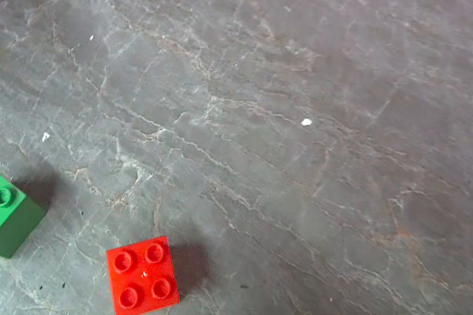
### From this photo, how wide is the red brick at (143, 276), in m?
About 0.032 m.

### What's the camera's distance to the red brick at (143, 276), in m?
It's roughly 0.189 m from the lens.

